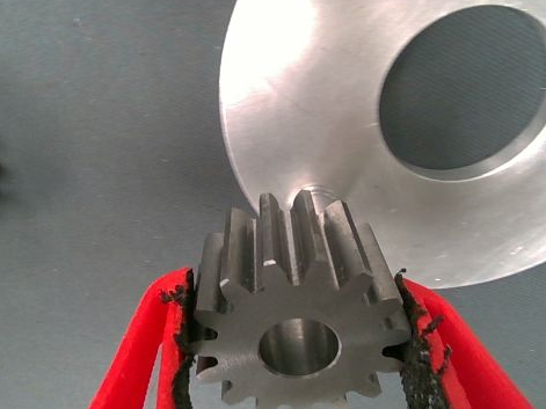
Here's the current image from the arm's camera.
Give the depth of the plate at x=298, y=71 relative to the camera. No need to be exact.
5 inches
Which is further into the scene, pixel x=541, y=335 or pixel x=424, y=102?
pixel x=541, y=335
Say the depth of pixel x=470, y=31. No need to be exact.
5 inches
Depth estimate for pixel x=16, y=234, please. No need to be exact.
6 inches
